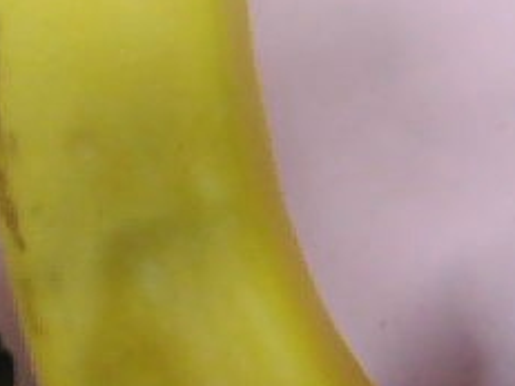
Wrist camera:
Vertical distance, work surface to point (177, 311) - 5.4 cm.
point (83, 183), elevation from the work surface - 5.2 cm.
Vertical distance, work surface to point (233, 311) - 5.3 cm.
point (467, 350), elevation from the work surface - 0.0 cm.
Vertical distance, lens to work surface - 18.1 cm.
